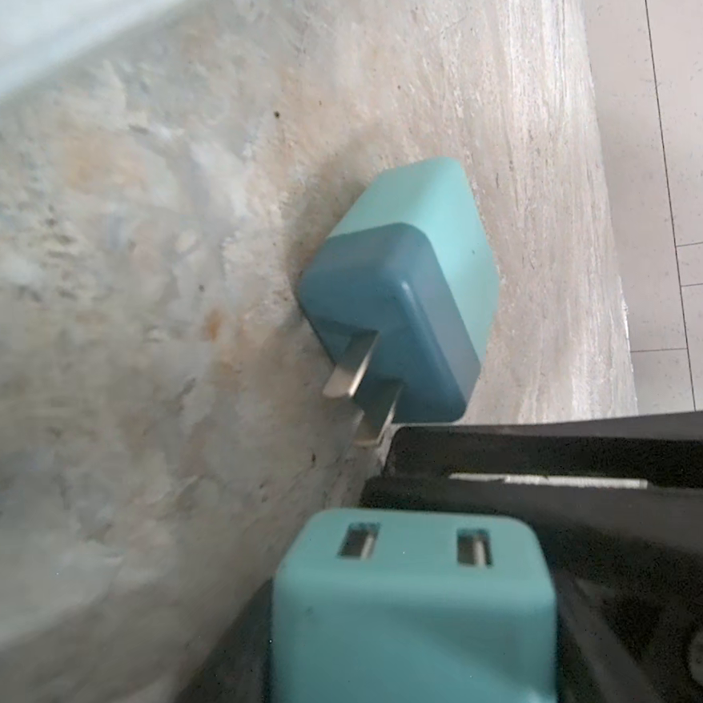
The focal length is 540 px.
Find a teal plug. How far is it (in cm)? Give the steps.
Position in the image: (413, 625)
Endpoints: (271, 627), (556, 627)
Size in the image = 556 − 271 = 285 px
Actual size ≈ 3.9 cm
Distance = focal length × actual size ÷ size in the image = 540 × 3.9 ÷ 285 = 7.4 cm
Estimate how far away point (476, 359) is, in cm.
12.0
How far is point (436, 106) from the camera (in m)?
0.18
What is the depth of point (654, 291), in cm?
53.6
